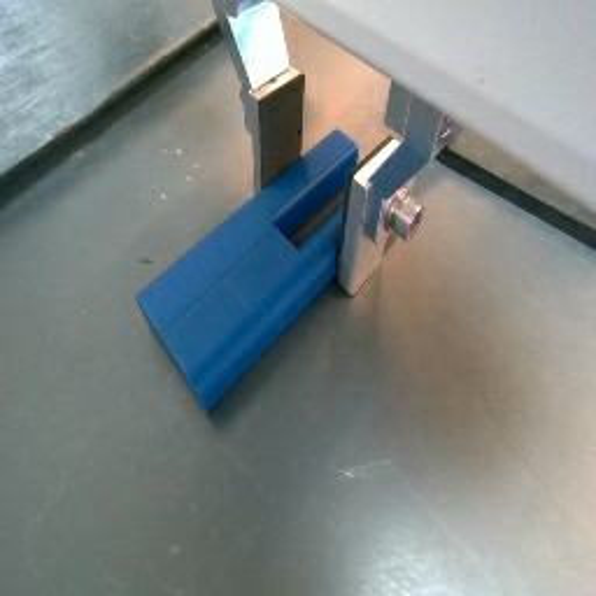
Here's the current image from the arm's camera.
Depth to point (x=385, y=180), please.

11.4 cm

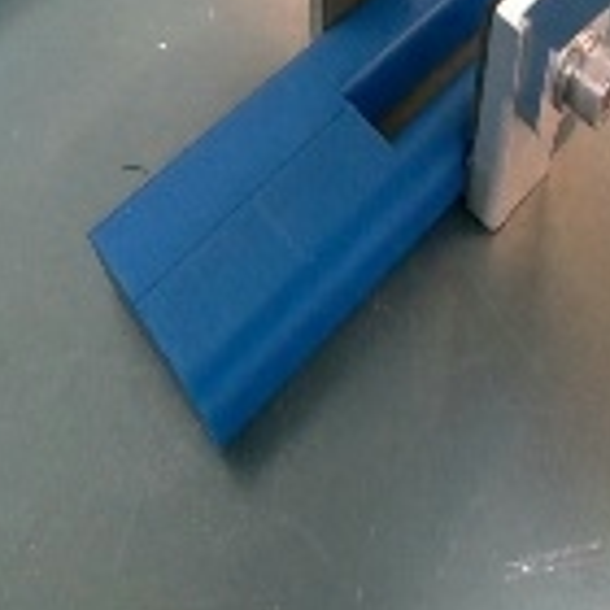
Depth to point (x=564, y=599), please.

10.6 cm

